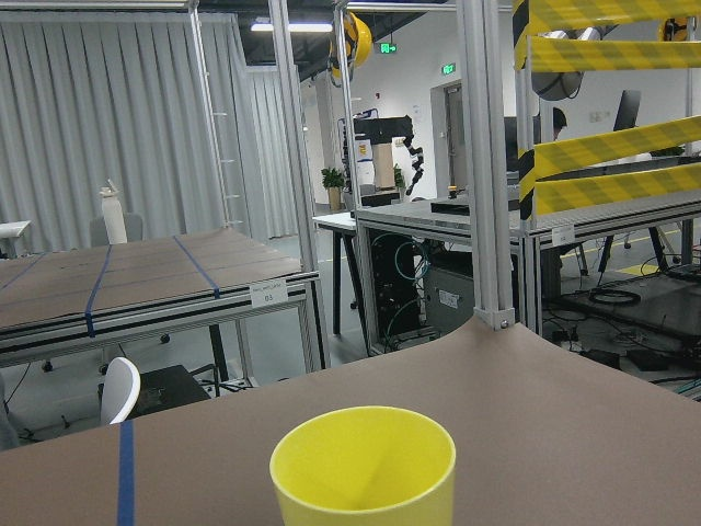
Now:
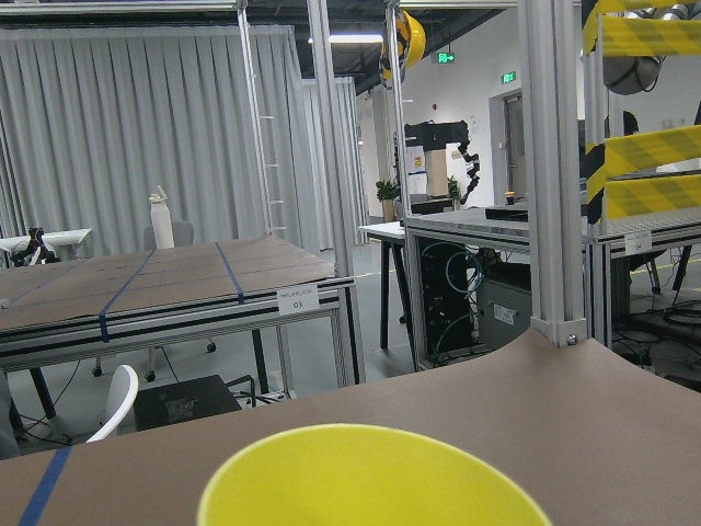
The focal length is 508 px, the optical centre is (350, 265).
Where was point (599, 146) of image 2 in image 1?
[529, 152]
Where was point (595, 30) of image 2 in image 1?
[525, 49]
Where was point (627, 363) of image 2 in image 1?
[543, 339]
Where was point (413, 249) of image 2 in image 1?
[364, 240]
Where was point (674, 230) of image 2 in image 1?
[593, 224]
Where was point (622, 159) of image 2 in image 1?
[549, 162]
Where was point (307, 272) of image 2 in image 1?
[274, 267]
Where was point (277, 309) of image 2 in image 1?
[250, 302]
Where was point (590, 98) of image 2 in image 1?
[521, 106]
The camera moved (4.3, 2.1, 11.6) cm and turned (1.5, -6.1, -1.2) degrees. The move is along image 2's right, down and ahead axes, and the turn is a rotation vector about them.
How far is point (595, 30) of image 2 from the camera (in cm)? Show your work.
Match in image 1: (525, 49)
Lens distortion: small
Corrected for the turn = (525, 49) rotated by (-1.5, 6.1, 1.2) degrees = (590, 60)
Disparity in y = 60 - 30 = 30 px
Pixels from centre = 60 - 265 = -205 px
Depth = (focal length · move down - pixels from centre · move ahead) / disparity = (508 · 2.1 - (-205) · 11.6) / 30 = (1066.8 - (-2378)) / 30 = 3444.8 / 30 = 114.8 cm
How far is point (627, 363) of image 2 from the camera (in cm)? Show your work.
Match in image 1: (543, 339)
Lens distortion: small
Corrected for the turn = (543, 339) rotated by (-1.5, 6.1, 1.2) degrees = (607, 361)
Disparity in x = 607 - 627 = -20 px
Pixels from centre = 607 - 350 = 257 px
Depth = (focal length · move right - pixels from centre · move ahead) / disparity = (508 · 4.3 - 257 · 11.6) / (-20) = (2184.4 - 2981.2) / (-20) = -796.8 / (-20) = 39.8 cm
